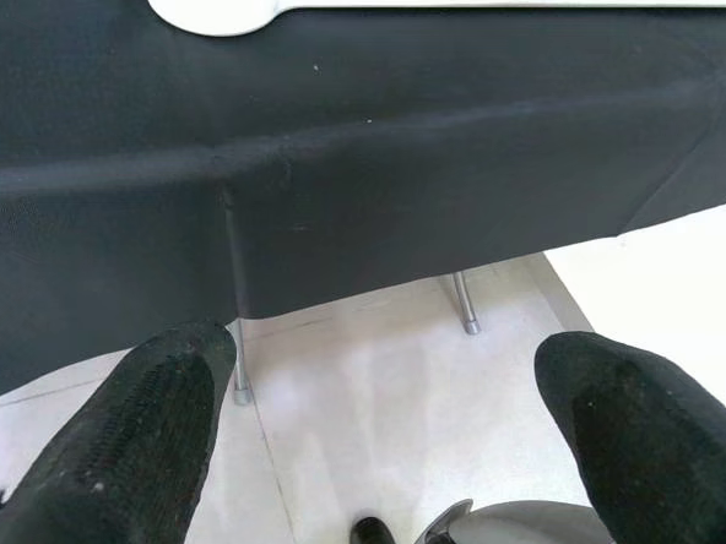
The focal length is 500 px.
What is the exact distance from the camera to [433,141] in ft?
0.684

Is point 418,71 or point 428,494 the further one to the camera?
point 428,494

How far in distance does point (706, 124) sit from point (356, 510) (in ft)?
2.248

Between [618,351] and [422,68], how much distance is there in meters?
0.167

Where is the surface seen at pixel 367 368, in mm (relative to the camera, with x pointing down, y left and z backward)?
(170, -6, -879)

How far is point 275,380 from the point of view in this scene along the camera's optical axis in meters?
0.837

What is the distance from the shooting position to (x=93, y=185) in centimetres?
16.7

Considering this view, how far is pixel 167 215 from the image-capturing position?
183mm

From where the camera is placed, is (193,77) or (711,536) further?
(193,77)

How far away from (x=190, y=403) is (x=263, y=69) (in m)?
0.157

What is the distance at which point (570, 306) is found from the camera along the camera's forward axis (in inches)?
38.59

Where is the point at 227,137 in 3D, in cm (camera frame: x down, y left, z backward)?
(-4.8, 4.9, -17.9)

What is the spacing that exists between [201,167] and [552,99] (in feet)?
0.506

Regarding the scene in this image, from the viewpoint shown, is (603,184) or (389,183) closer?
(389,183)

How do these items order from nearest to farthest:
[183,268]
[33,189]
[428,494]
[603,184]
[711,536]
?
[711,536], [33,189], [183,268], [603,184], [428,494]

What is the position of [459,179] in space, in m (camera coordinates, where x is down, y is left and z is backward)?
(-0.042, -0.044, -0.229)

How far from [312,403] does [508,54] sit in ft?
2.274

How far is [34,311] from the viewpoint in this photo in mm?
201

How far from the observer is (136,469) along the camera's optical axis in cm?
6.3

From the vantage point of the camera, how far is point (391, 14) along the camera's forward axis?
0.231 meters

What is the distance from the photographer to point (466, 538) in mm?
395

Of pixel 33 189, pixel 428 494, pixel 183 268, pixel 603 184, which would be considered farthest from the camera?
pixel 428 494

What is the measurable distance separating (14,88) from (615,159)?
26.7 cm
